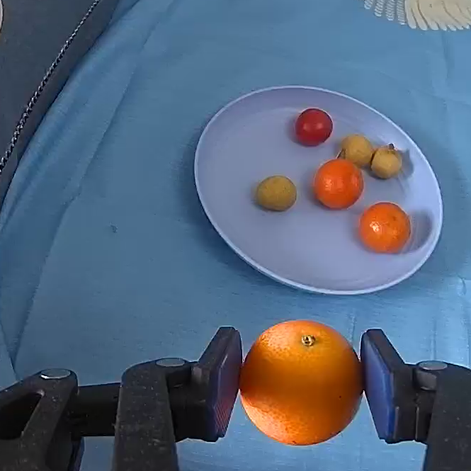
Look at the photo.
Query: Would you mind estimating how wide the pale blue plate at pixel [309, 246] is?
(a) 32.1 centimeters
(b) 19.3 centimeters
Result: (b) 19.3 centimeters
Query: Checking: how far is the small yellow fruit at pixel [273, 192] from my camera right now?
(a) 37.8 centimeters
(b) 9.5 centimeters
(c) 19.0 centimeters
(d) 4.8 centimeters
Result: (a) 37.8 centimeters
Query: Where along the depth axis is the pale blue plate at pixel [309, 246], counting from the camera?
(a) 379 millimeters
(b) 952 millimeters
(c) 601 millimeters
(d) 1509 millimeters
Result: (a) 379 millimeters
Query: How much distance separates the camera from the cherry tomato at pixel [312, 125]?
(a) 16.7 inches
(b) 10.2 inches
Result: (a) 16.7 inches
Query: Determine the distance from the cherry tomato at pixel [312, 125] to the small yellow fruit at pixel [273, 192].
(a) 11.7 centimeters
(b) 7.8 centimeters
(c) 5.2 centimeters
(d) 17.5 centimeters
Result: (b) 7.8 centimeters
